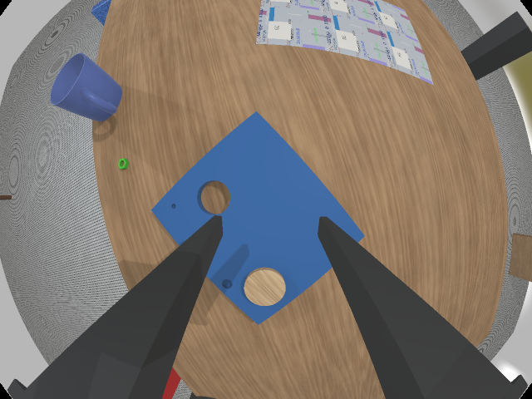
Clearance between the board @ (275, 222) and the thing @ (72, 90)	12.6 centimetres
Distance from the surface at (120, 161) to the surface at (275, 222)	20.8 centimetres
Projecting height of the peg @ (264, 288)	0.8 centimetres
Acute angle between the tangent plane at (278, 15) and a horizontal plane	0 degrees
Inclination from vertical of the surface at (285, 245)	90 degrees
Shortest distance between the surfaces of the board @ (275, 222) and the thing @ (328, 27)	11.3 centimetres
